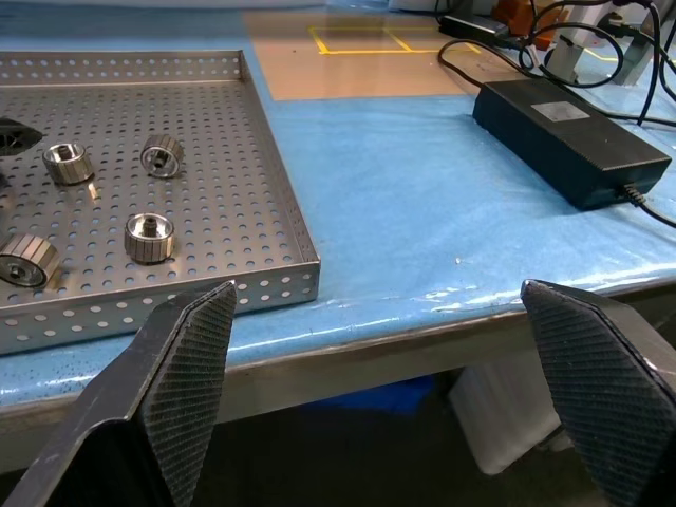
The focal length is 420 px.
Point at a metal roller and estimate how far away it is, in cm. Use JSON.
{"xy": [29, 259], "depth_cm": 27.4}
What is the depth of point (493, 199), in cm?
43.1
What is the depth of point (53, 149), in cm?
37.4
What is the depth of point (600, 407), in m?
0.074
